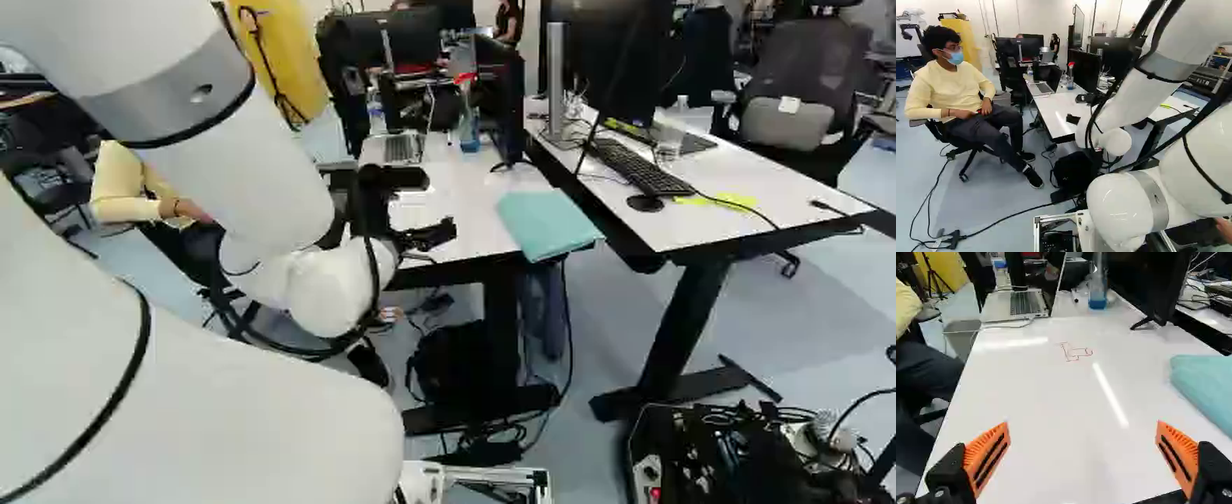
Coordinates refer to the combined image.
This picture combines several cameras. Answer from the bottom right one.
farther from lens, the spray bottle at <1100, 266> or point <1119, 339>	spray bottle at <1100, 266>
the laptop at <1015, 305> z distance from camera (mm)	716
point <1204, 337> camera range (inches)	20
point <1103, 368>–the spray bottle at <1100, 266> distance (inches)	17
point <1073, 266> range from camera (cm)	98
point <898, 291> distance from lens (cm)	85
